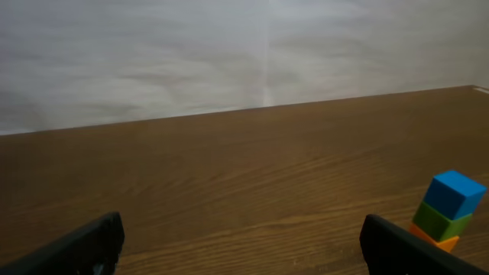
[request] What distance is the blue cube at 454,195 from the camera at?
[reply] About 0.230 m
